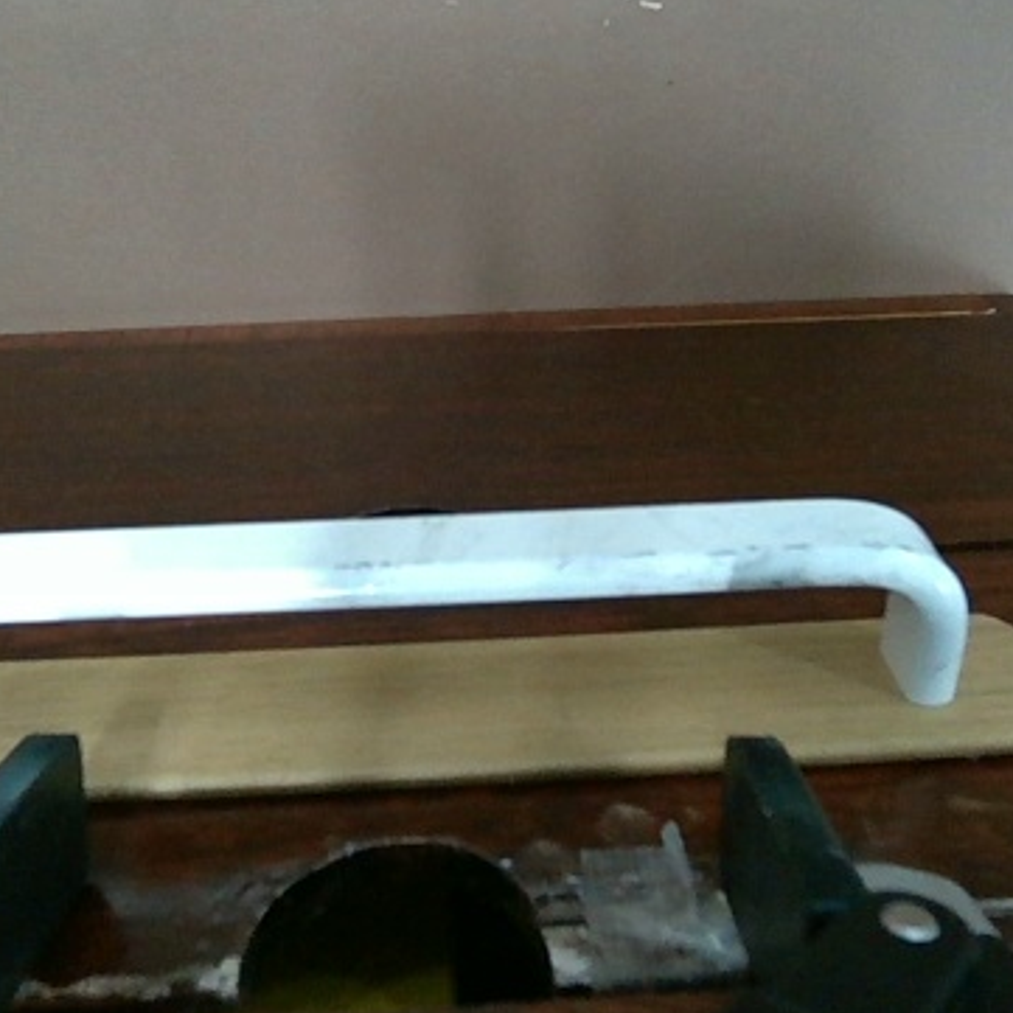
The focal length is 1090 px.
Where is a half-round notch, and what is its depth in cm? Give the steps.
Position in the image: (383, 952)
Opposite edges: (248, 942), (535, 914)
Size in pixels = √((535 − 248)² + (942 − 914)²) = 288 px
True size ≈ 3.7 cm
Depth = focal length × true size / size in pixels = 1090 × 3.7 / 288 = 14.0 cm
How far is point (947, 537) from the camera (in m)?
0.209
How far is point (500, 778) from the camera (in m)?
0.158
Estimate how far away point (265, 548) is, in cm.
15.6
